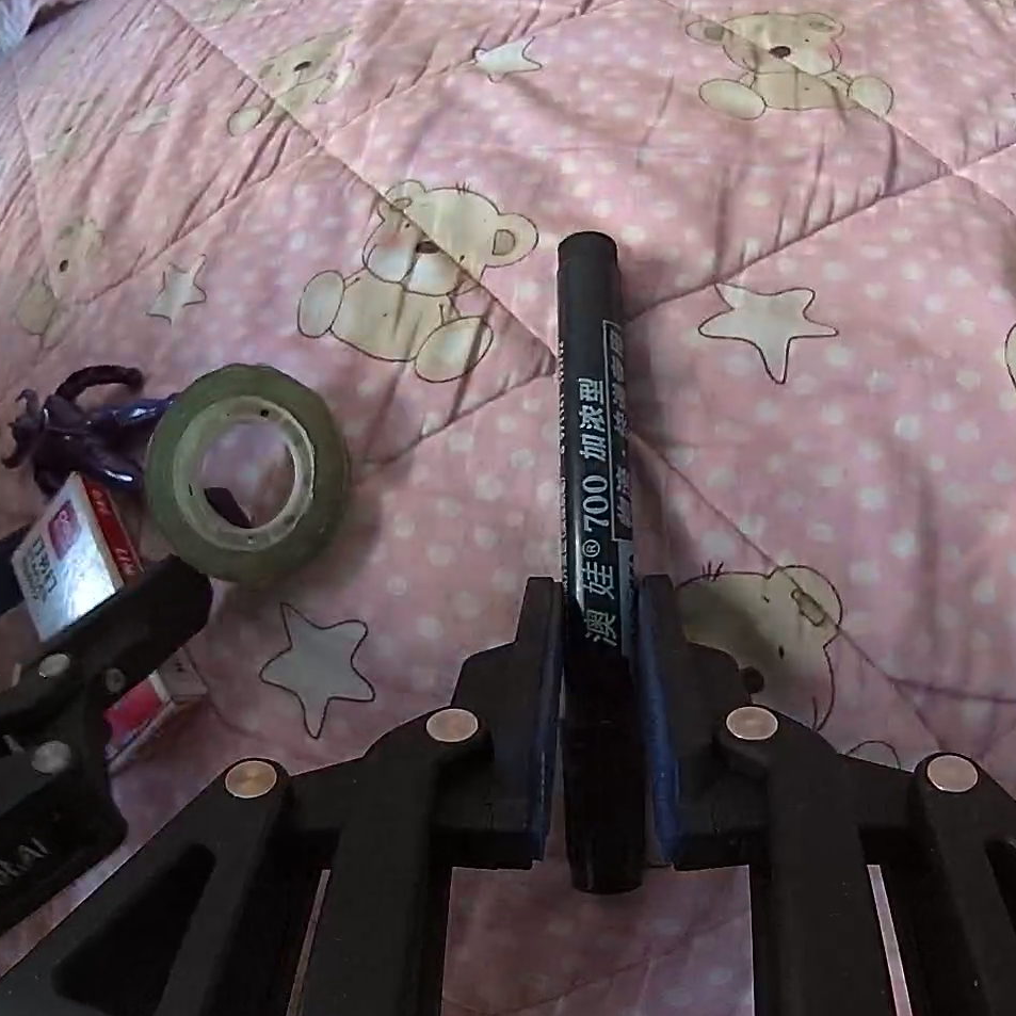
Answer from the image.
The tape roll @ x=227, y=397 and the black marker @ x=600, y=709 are 10.2 cm apart.
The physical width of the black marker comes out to 1.2 cm.
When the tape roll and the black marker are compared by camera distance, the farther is the tape roll.
